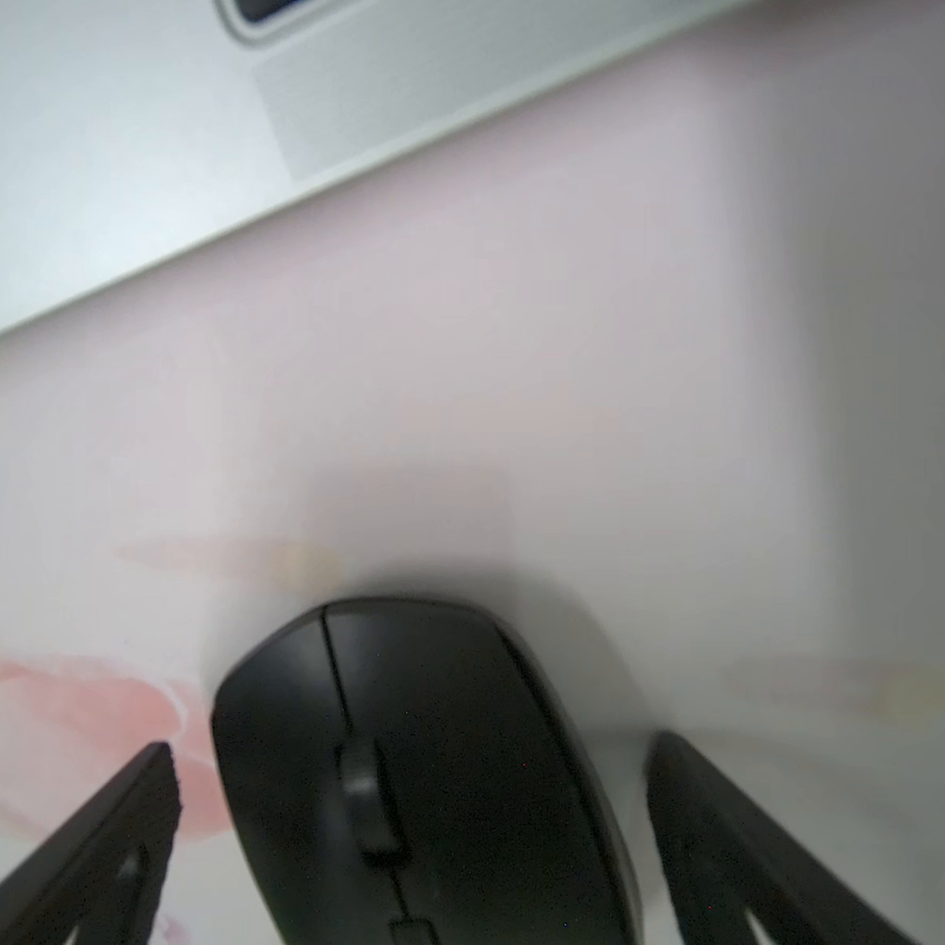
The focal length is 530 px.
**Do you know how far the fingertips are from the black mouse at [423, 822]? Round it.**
2 centimeters

